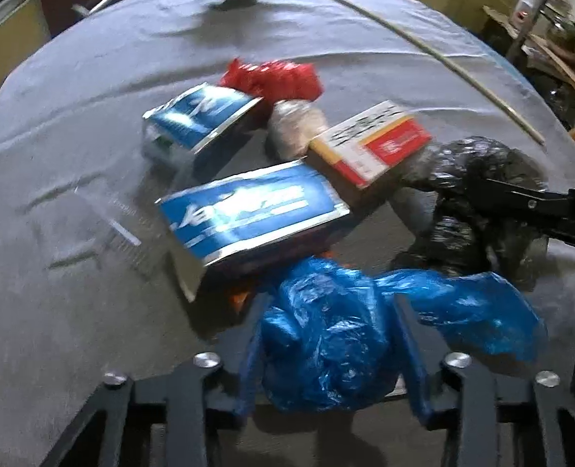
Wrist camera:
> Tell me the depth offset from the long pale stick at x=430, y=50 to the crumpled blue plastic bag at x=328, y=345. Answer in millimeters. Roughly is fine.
-242 millimeters
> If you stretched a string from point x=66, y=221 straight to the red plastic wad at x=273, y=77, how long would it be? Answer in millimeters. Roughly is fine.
200 millimeters
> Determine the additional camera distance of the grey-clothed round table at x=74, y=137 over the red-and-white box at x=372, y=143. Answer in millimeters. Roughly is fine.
54 millimeters
